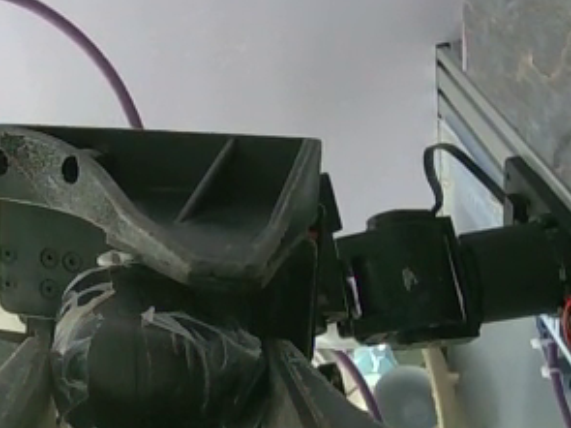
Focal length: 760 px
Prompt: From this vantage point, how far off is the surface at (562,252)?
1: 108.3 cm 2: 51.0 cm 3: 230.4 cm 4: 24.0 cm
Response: 2: 51.0 cm

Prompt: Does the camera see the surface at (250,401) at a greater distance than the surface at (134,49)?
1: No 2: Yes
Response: 1: No

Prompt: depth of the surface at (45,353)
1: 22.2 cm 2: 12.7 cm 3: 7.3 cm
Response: 2: 12.7 cm

